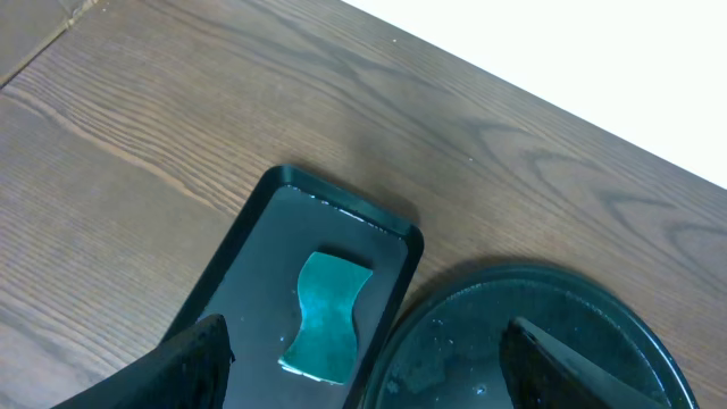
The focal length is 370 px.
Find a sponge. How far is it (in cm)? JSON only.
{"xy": [326, 315], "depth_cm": 36.6}
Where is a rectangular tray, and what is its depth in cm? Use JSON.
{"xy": [245, 273], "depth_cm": 39.6}
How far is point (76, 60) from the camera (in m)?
0.456
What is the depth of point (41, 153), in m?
0.414
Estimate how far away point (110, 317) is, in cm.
36.8
